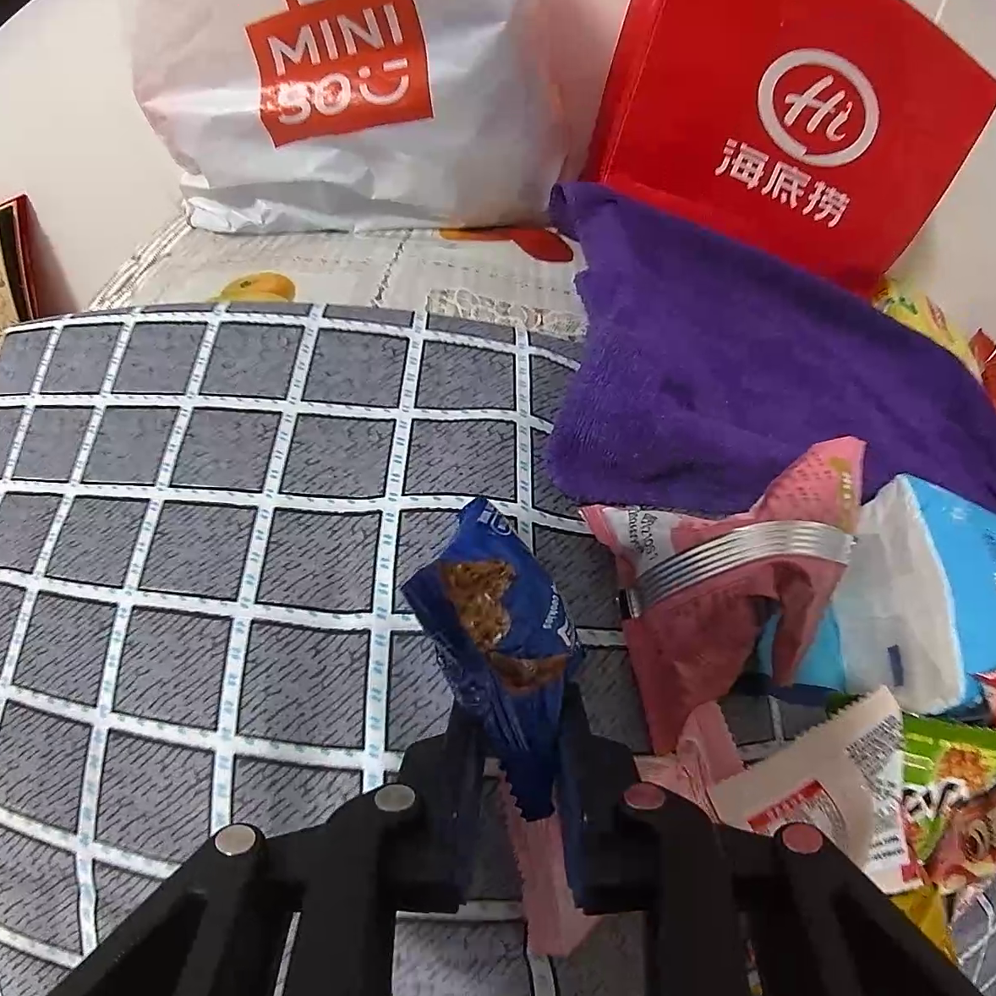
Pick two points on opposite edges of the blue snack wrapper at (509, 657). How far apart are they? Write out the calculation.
Physical size ≈ 2.8 cm
Edge pixels: (451, 687), (572, 626)
Size in the image = √((572 − 451)² + (687 − 626)²) = 136 px
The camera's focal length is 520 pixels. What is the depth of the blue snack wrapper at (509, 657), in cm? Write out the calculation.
Depth = focal length × physical size / size in the image = 520 × 2.8 / 136 = 10.7 cm
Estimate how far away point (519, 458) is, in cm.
17.7
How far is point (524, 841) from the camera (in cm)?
11.4
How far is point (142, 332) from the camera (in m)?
0.16
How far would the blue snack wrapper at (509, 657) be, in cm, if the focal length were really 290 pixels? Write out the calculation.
Depth = focal length × physical size / size in the image = 290 × 2.8 / 136 = 6.0 cm
